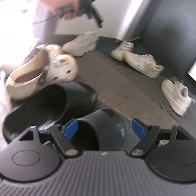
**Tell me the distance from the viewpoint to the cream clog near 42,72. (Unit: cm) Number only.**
25.5

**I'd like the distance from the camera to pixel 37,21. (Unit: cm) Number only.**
49.9

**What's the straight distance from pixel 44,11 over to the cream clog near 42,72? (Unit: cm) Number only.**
45.6

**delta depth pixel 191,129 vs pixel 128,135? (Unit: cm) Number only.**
13.1

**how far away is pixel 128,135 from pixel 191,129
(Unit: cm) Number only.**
44.9

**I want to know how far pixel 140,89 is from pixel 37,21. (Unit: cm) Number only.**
73.9

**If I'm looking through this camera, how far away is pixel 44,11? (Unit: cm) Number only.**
41.9

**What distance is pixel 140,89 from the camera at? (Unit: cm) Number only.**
52.8

